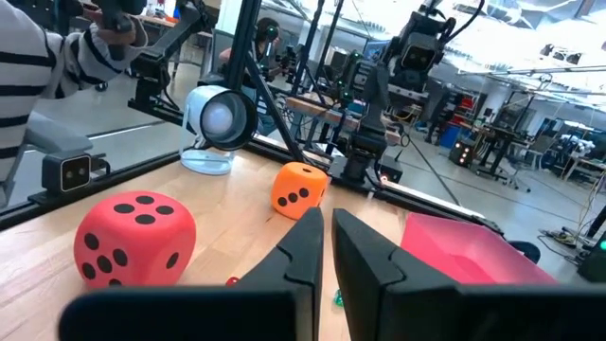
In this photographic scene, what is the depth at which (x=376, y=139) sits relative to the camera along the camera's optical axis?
0.742 meters

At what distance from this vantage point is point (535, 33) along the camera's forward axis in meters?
4.264

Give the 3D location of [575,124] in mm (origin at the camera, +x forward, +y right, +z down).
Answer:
(4640, 4183, -702)

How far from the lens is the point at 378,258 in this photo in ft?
0.230

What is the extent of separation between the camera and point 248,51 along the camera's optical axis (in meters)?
0.729

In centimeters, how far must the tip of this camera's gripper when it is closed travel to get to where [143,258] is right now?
22.3

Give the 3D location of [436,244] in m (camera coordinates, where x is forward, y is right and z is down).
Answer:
(0.462, 0.205, 0.112)

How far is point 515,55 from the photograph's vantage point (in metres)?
4.414

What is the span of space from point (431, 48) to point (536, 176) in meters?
5.953

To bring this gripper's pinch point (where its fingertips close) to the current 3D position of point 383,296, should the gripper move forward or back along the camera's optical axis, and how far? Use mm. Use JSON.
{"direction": "back", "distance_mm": 48}

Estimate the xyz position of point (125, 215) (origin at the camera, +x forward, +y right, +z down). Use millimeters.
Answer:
(278, -160, 41)

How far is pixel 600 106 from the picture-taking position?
4380mm

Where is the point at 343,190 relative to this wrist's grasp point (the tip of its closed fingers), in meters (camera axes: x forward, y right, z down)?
(0.631, 0.091, 0.030)

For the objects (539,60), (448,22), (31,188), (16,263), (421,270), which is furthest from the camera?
(539,60)

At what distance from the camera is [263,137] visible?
879 millimetres

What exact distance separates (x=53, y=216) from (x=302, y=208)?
340 mm

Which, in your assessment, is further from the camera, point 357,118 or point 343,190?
point 357,118

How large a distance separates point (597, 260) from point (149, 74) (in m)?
3.928

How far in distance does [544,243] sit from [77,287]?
4192 millimetres

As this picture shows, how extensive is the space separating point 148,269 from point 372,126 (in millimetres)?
607

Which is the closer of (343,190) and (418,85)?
(418,85)

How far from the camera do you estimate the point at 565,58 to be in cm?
423.6

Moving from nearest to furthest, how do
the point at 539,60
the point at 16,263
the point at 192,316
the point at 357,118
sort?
1. the point at 192,316
2. the point at 16,263
3. the point at 357,118
4. the point at 539,60

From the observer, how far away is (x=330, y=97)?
233.6cm

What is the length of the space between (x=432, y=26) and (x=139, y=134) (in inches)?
115.96

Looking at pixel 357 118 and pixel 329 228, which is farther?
pixel 357 118

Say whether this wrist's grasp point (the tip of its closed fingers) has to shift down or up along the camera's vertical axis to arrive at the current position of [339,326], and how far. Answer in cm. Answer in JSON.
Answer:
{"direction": "down", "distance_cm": 15.5}
